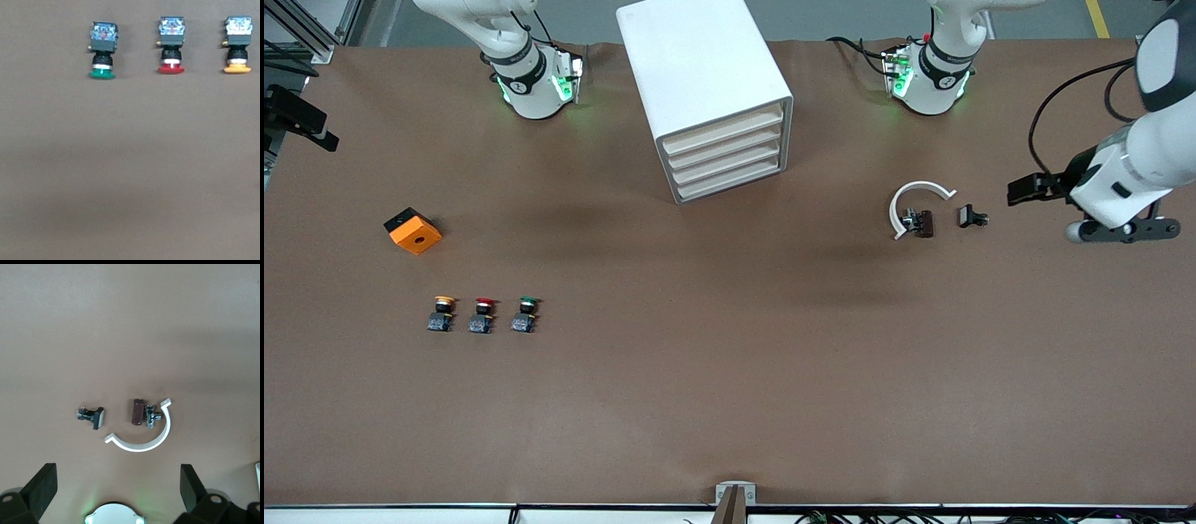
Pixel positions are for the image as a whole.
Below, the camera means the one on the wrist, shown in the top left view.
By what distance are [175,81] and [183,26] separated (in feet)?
0.275

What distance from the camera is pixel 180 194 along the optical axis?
67.2 centimetres

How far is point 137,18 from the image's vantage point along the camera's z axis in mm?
639

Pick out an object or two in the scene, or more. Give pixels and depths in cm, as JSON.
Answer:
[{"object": "yellow button", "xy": [237, 43], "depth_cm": 60.5}]

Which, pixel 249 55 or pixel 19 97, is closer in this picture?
pixel 249 55

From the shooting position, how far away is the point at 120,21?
643 mm

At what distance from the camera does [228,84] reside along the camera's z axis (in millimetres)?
637

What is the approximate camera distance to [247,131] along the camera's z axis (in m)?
0.644

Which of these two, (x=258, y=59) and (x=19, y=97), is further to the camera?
(x=19, y=97)

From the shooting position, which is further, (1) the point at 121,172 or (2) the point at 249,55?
(1) the point at 121,172

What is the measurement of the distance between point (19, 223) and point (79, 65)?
10.74 inches

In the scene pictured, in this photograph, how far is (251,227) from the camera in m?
0.666

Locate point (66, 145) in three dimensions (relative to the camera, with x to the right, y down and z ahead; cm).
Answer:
(-9.7, 2.4, 68.1)

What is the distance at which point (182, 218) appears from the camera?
67.7cm

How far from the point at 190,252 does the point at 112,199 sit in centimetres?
15.2

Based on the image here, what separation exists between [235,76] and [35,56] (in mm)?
303

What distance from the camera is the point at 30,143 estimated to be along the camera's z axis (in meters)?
0.688

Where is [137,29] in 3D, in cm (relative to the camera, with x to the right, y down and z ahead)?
(1.3, -14.8, 64.2)
